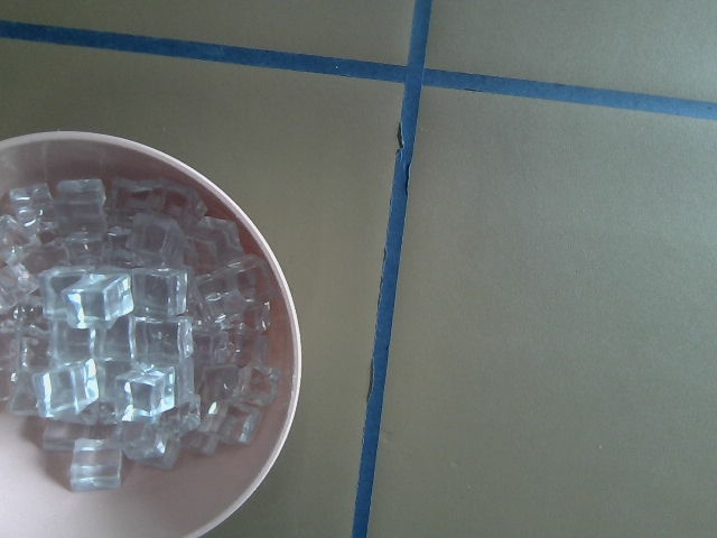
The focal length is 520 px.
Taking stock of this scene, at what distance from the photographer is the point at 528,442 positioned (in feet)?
1.132

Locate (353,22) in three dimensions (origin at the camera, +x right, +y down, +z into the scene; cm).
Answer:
(-0.4, -14.7, 31.2)

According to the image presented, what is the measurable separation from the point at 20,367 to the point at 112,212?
0.099 m

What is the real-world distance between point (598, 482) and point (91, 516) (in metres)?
0.314

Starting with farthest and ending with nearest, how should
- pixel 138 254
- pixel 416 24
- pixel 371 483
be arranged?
pixel 371 483, pixel 416 24, pixel 138 254

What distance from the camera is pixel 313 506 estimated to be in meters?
0.348

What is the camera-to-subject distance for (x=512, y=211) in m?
0.327

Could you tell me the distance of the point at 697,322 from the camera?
1.107ft

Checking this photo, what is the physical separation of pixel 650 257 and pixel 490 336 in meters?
0.114

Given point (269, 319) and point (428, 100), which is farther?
point (428, 100)

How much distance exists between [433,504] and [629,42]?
12.64 inches

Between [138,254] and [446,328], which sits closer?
[138,254]

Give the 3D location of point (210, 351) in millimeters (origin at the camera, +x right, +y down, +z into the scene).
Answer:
(-82, 46, 283)

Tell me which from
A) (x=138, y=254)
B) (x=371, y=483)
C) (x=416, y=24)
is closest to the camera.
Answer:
(x=138, y=254)

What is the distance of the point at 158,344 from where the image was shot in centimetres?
27.8

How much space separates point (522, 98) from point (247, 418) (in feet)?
0.825

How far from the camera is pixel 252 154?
1.051ft

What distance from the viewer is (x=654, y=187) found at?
0.327 meters

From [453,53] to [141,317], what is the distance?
0.777ft

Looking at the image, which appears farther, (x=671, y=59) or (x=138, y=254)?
(x=671, y=59)

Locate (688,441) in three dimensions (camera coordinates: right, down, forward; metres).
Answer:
(0.221, 0.117, 0.347)

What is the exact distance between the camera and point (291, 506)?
0.347m

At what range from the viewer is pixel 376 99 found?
12.50 inches
